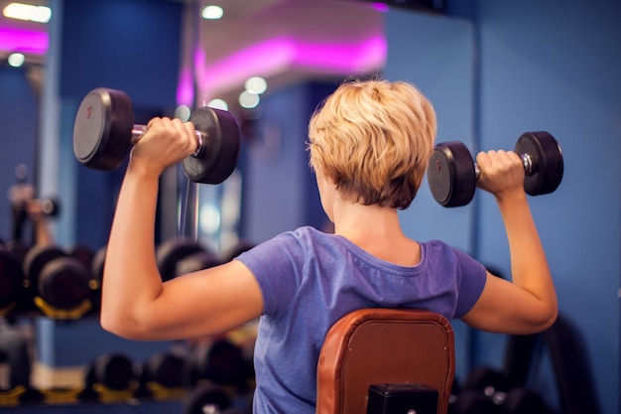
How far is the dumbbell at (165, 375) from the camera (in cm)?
299.8
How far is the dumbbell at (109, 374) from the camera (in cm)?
294.7
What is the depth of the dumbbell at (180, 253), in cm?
284.8
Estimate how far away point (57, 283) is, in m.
2.520
